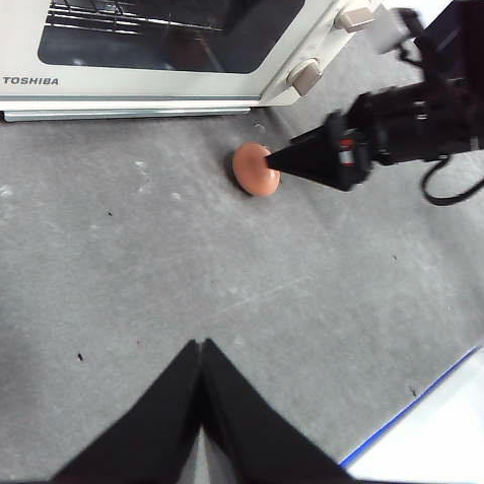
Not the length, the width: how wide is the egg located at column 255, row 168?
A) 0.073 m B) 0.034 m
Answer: B) 0.034 m
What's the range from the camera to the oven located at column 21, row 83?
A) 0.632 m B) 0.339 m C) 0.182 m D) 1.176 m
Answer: B) 0.339 m
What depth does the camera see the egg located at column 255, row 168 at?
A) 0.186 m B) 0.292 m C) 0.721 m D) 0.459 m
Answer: D) 0.459 m
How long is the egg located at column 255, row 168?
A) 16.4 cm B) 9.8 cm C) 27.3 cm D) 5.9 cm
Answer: D) 5.9 cm
